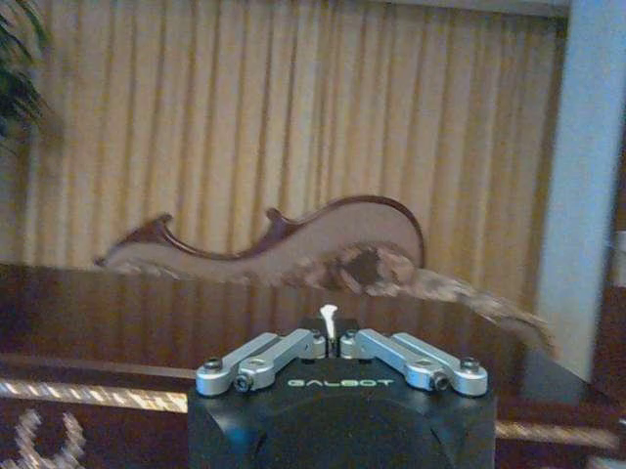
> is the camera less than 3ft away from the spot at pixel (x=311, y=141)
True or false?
false
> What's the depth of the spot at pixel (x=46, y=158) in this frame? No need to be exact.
8ft
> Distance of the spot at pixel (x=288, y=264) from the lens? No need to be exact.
6ft
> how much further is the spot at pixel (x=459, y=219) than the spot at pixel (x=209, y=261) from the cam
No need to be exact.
2ft
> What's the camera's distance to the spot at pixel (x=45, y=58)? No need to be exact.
8ft
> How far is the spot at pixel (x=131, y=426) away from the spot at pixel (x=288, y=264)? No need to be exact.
5ft
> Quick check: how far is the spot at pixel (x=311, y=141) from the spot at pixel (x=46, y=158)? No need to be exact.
6ft
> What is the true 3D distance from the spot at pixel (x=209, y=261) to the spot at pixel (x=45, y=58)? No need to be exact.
6ft
